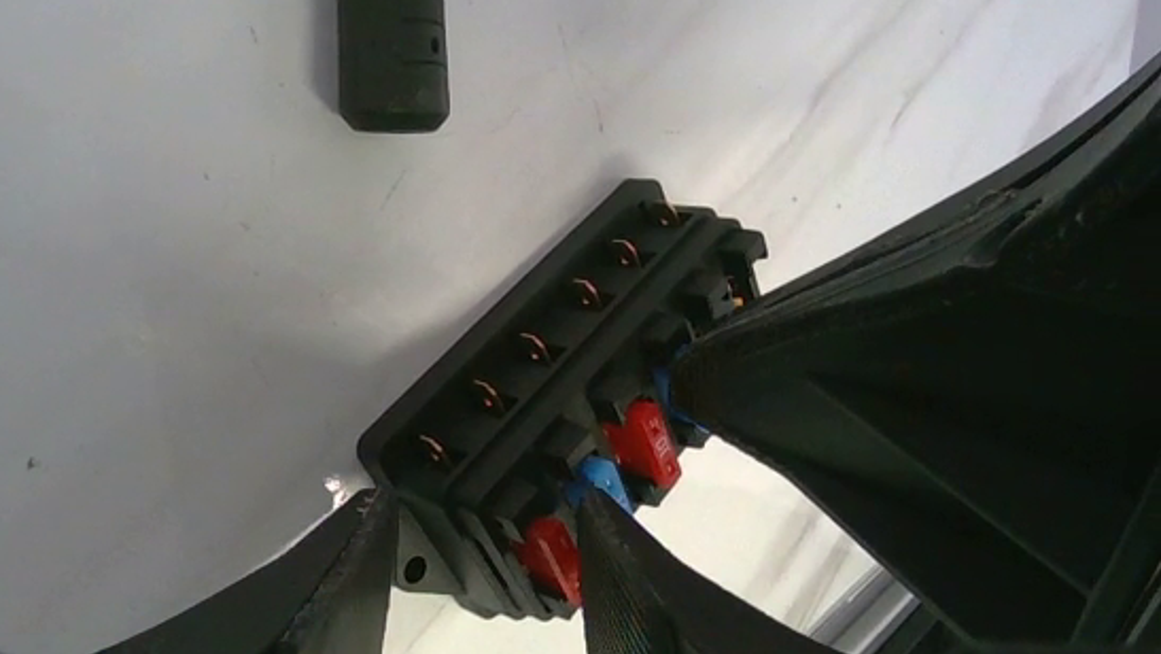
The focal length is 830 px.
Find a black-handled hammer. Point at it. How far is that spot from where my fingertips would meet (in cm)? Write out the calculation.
Where the fingertips would meet: at (448, 499), depth ≈ 15.0 cm
Black-handled hammer: at (393, 3), depth ≈ 12.9 cm
Forward = object depth − fingertip depth = 12.9 − 15.0 = -2.1 cm
Right of the fingertips ≈ -0.8 cm
Down from the fingertips ≈ -8.0 cm
Straight-line distance = √(forward² + right² + down²) = √((-2.1)² + (-0.8)² + (-8.0)²) = 8.3 cm
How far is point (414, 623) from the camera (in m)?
0.17
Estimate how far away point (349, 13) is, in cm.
12.9
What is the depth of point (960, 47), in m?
0.31
